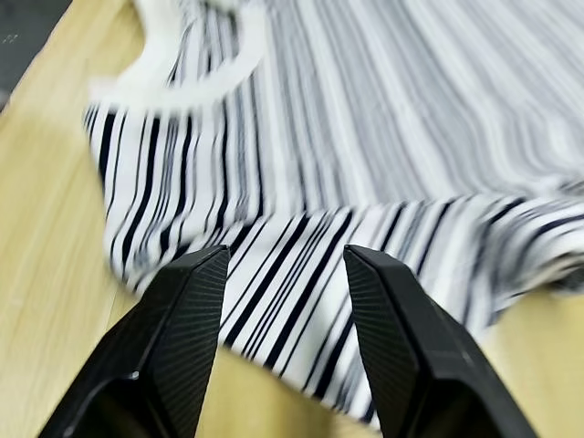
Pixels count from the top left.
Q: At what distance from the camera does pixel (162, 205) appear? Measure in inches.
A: 5.0 inches, roughly.
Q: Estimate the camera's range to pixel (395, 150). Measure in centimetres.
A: Its depth is about 13.9 centimetres.
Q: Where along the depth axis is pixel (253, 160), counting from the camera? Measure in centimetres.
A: 13.9 centimetres.
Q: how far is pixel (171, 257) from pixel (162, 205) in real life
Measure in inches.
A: Around 1.1 inches, point to point.
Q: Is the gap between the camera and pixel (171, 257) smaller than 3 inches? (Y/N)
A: N
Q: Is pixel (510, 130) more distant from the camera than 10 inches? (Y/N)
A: N
